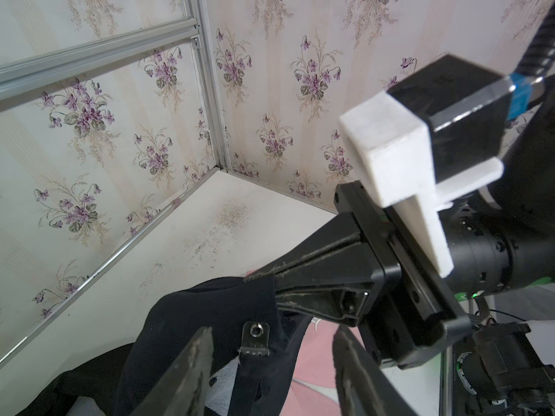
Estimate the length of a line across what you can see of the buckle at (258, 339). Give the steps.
Real size ≈ 1.4 cm
Endpoints: (242, 339), (268, 339)
Size in pixels = 268 - 242 = 26 px
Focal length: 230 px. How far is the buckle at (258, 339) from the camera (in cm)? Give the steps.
Distance from the camera = focal length × real size / size in pixels = 230 × 1.4 / 26 = 12.4 cm
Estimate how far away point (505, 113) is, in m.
0.070
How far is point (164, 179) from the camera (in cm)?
69.8
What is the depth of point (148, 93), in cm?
56.7
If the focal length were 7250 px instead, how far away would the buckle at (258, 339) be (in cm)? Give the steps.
Distance from the camera = focal length × real size / size in pixels = 7250 × 1.4 / 26 = 390.4 cm
